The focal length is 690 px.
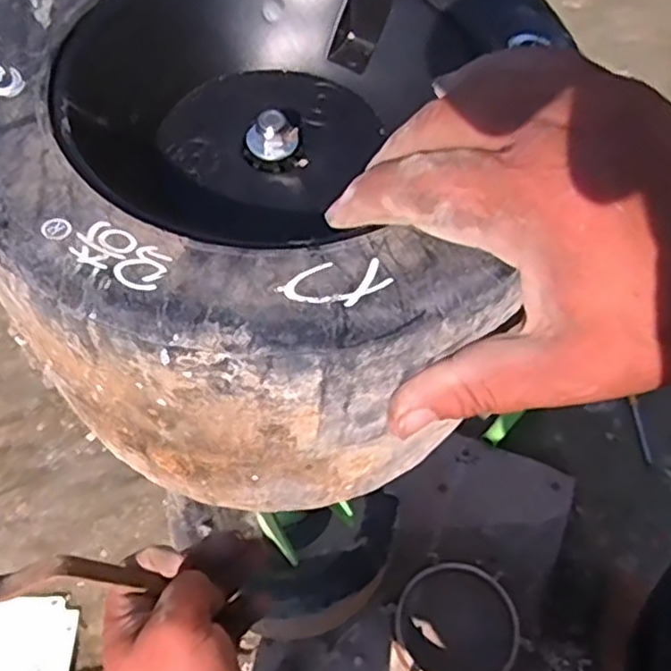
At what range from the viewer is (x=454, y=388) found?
22.5 centimetres

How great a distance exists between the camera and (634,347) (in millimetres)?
212

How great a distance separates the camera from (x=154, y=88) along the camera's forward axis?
0.984 ft

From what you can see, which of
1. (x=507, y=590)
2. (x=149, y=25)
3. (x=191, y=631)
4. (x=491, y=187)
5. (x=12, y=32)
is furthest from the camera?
(x=507, y=590)

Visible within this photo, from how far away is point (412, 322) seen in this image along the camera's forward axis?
21.1 cm

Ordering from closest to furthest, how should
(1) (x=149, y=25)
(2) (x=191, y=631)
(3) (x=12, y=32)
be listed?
1. (3) (x=12, y=32)
2. (1) (x=149, y=25)
3. (2) (x=191, y=631)

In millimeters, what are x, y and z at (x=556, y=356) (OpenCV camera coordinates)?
(69, 7, 219)

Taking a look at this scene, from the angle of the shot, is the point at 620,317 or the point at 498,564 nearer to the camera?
the point at 620,317

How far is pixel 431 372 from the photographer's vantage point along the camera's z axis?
0.748ft

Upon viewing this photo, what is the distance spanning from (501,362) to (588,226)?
0.162 feet

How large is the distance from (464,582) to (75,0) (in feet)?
2.469

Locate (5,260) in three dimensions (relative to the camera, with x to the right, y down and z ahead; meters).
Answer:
(-0.103, -0.023, 0.213)

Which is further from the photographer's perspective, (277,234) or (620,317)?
(277,234)

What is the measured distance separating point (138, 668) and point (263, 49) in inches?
11.60

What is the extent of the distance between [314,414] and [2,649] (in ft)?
2.422

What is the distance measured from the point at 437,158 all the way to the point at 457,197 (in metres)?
0.015

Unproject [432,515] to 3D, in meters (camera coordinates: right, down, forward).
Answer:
(0.122, 0.226, 0.863)

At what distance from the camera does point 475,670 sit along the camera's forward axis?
791mm

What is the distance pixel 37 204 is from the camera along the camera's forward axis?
22.4cm

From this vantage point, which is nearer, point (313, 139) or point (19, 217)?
point (19, 217)

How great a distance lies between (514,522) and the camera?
88.3cm

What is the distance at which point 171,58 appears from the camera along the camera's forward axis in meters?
0.304

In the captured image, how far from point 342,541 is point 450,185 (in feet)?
1.805
